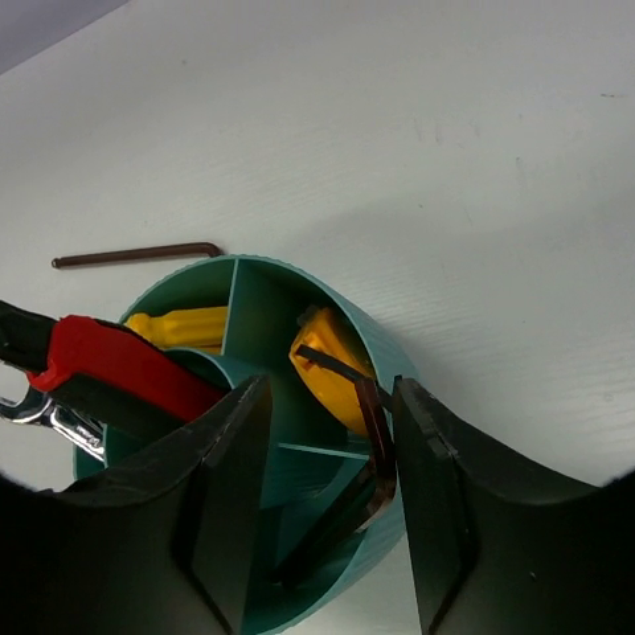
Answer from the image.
Compared to the yellow screwdriver handle @ column 175, row 324, is the silver wrench @ column 42, row 413 more to the left or to the right in this photo?
[A] right [B] left
=> B
Moving the gripper 31 mm ahead, are its fingertips carried past the yellow screwdriver handle @ column 175, row 324?
[A] Yes [B] No
=> B
